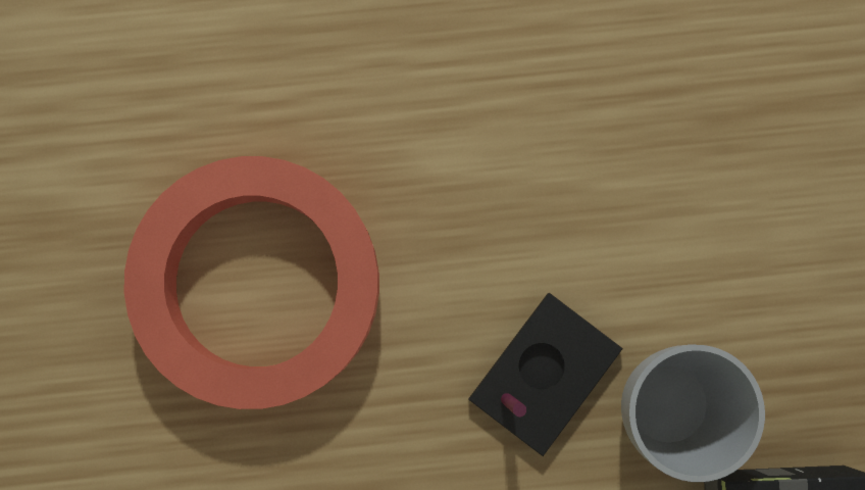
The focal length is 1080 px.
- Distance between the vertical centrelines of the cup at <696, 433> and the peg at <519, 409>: 7.4 cm
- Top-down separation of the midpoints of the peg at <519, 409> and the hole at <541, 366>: 2.2 cm
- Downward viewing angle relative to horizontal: 86 degrees
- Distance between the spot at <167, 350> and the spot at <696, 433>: 23.9 cm
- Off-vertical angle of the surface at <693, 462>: 8 degrees
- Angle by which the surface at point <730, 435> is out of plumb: 8 degrees
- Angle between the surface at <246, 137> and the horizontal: 0 degrees
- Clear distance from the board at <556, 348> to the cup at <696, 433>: 1.0 cm
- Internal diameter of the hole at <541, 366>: 2.1 cm
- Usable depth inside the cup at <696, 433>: 5.1 cm
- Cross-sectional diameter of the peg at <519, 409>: 0.5 cm
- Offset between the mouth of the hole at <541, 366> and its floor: 0.6 cm
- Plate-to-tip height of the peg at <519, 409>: 6.2 cm
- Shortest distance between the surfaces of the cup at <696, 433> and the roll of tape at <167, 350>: 11.3 cm
